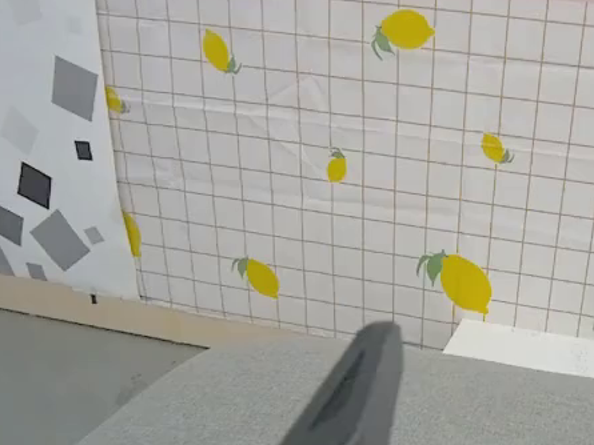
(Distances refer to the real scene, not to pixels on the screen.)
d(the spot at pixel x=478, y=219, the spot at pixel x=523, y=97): 19 centimeters
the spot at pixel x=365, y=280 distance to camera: 105 centimeters
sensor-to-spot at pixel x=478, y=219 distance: 93 centimeters
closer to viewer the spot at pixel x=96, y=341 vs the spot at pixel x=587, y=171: the spot at pixel x=587, y=171
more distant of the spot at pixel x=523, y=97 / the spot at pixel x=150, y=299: the spot at pixel x=150, y=299
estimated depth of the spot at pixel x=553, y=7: 80 centimeters
